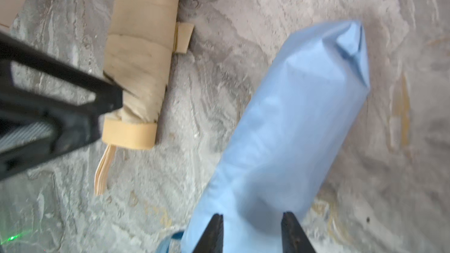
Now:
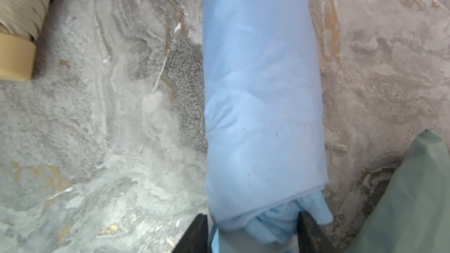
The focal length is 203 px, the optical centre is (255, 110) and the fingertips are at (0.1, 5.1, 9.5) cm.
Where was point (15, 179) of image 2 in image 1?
[145, 212]
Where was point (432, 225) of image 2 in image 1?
out of view
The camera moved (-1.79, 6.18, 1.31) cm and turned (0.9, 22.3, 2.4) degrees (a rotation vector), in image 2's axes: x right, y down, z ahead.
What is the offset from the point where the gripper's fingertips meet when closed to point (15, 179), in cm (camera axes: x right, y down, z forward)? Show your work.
Same point in image 1: (145, 212)
Lens distortion: small
Without the rotation = (145, 212) rotated by (-0.9, -22.3, -2.4) degrees = (12, 265)
Shift in y = 265 - 179 = 86 px
Pixels from centre = 265 - 110 = 155 px
Depth = (focal length * move down - pixels from centre * move ahead) / shift = (203 * 6.18 - 155 * 1.31) / 86 = (1254.54 - 203.05) / 86 = 1051.49 / 86 = 12.2 cm
Right of the camera ≈ -14.5 cm
Down from the camera ≈ 3.9 cm
Offset = (right, down, depth) - fingertips = (-14.5, 3.9, 12.2) - (0.1, 5.1, 9.5) = (-14.6, -1.2, 2.7) cm
Would closing now pinch that exact spot? no
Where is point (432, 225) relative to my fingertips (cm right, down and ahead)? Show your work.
Same point in image 1: out of view, so can't triangulate
Estimated depth ≈ 10.1 cm
Right of the camera ≈ 8.8 cm
Down from the camera ≈ 5.3 cm
Offset = (right, down, depth) - fingertips = (8.8, 5.3, 10.1) - (0.1, 5.1, 9.5) = (8.7, 0.2, 0.6) cm
Would closing now pinch that exact spot? no
